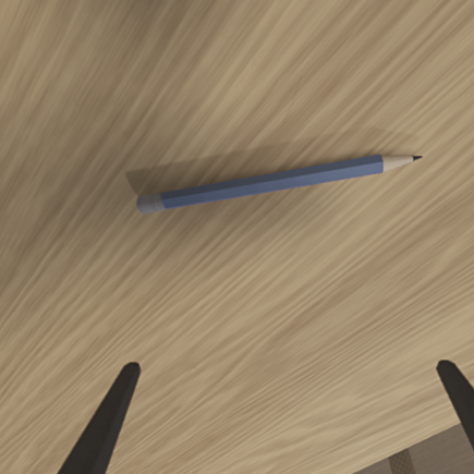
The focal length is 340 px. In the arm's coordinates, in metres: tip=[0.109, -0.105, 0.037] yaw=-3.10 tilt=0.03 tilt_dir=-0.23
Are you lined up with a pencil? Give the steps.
Pencil: pixel (271, 182)
Going straight down, the gripper lands at: (283, 221)
Offset right in the image ≈ -0.006 m
Offset up in the image ≈ 0.025 m
Image right, in the arm's axes = (cos(yaw), sin(yaw)) = (cos(-3.10), sin(-3.10)) = (-0.999, -0.042)
Image up, in the arm's axes = (-sin(yaw), cos(yaw)) = (0.042, -0.999)
Move = offset right × image right + offset up × image up = -0.006 × (-0.999, -0.042) + 0.025 × (0.042, -0.999) = (0.007, -0.025) m
New position = tip + move = (0.109, -0.105) + (0.007, -0.025) = (0.116, -0.130) m
Length of the move = √(0.007² + (-0.025)²) = 0.026 m
Lined up (within 0.02 m)? 0.026 ≥ 0.02, so no
